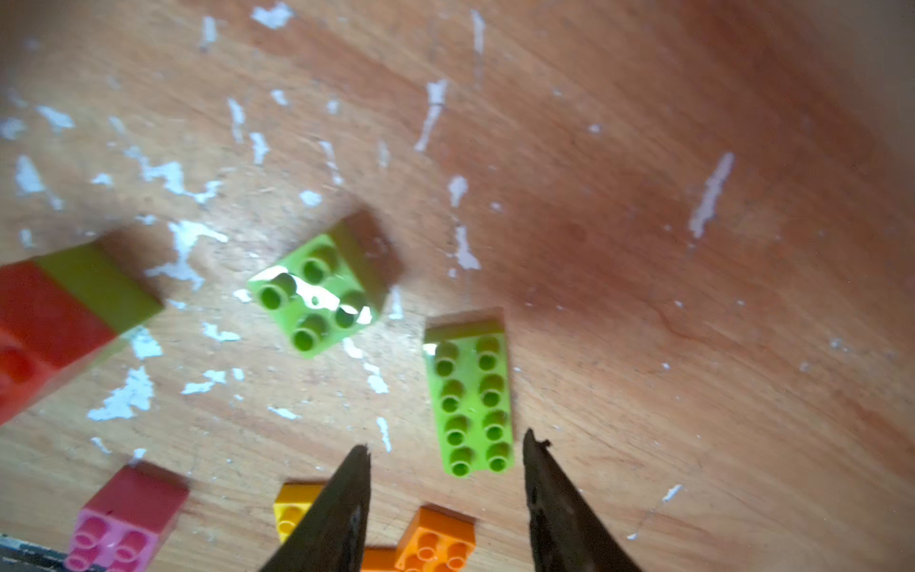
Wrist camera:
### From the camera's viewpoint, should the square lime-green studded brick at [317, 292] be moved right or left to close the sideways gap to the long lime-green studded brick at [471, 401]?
right

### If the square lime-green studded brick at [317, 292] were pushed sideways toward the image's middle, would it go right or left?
right

